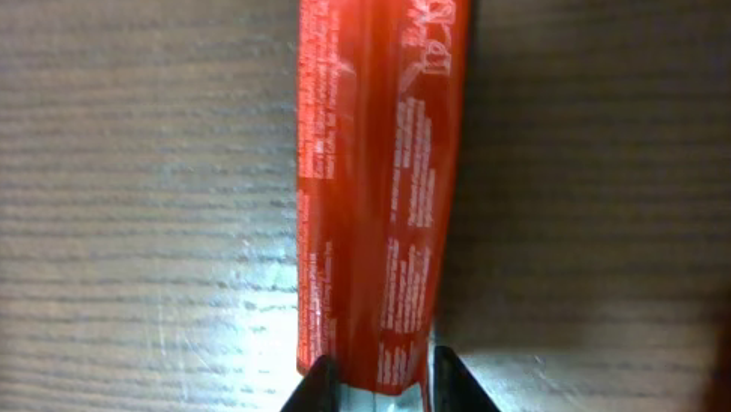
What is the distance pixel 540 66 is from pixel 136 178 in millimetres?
87

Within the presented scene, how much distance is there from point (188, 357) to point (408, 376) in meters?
0.05

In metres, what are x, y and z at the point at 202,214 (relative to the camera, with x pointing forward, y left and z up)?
(0.107, 0.036, -0.002)

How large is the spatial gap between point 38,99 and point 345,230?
7.7cm

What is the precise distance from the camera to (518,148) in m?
0.09

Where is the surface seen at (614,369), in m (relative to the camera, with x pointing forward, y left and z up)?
(0.098, -0.051, -0.034)

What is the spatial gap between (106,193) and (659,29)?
11.7cm

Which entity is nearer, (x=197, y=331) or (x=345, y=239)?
(x=345, y=239)

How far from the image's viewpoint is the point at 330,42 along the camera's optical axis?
86 mm

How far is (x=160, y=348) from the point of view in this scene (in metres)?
0.12

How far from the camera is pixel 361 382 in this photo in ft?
0.30

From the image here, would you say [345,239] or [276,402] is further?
[276,402]

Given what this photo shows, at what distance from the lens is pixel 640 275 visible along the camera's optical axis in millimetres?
94

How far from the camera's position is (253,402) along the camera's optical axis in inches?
4.46

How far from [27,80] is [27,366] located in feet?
0.23

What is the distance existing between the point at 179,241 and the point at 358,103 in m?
0.05

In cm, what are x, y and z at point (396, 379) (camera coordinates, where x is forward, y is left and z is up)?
(9.1, -0.6, -3.3)

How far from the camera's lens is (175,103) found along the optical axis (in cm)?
10.4

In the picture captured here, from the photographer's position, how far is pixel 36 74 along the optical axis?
10.8 centimetres

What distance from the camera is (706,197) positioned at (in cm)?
9.0

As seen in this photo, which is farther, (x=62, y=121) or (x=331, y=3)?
(x=62, y=121)
